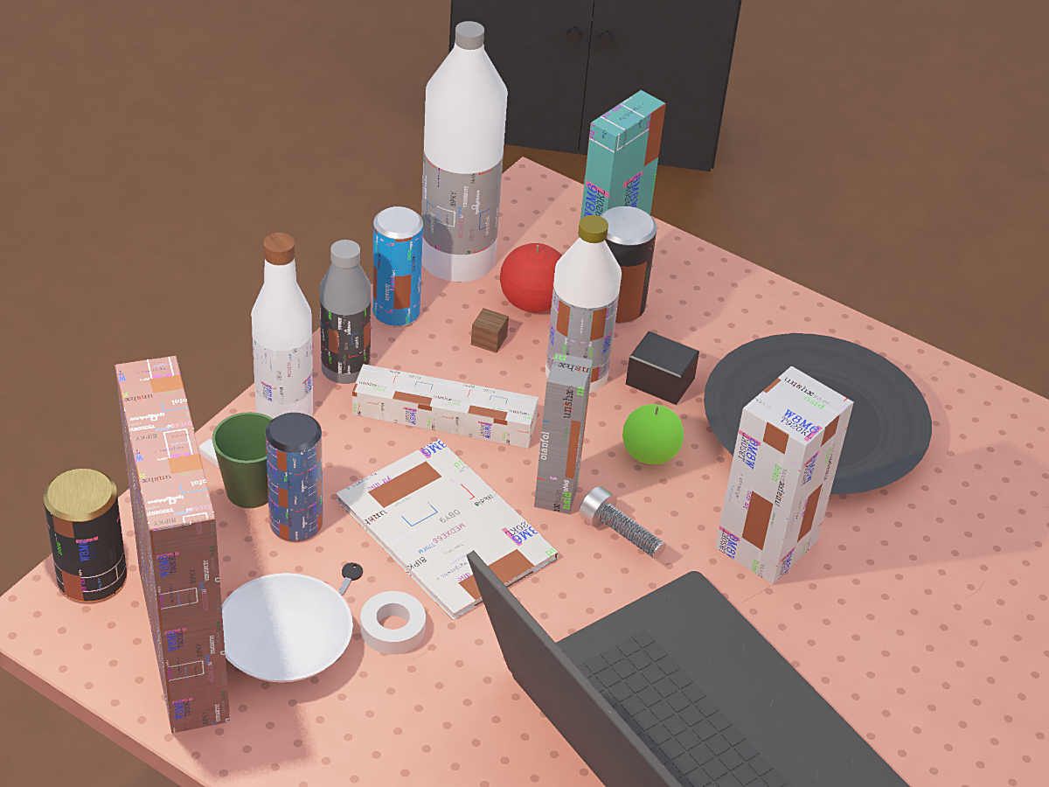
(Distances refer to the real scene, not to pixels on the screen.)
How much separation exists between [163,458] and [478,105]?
0.62 m

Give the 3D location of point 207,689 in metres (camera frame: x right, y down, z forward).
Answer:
(-0.279, 0.261, 1.665)

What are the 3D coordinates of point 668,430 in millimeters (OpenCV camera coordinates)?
(148, 38, 1938)

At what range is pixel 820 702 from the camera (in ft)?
5.75

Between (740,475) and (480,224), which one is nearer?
(740,475)

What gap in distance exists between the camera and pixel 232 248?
347.7 centimetres

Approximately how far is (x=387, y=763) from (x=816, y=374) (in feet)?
2.27

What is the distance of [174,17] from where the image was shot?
157.75 inches

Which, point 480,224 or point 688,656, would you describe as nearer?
point 688,656

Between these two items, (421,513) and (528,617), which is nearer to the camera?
(528,617)

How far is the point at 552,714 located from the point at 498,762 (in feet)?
0.21

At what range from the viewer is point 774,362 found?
6.843 ft

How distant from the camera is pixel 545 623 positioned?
181.4cm

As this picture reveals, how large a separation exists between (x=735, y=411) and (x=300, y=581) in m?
0.52

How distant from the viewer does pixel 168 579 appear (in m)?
1.55

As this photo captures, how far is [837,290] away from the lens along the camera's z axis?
11.492 ft

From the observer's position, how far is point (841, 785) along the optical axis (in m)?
1.69

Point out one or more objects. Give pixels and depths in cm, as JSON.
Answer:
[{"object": "bottle", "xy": [462, 160], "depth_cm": 204.6}]
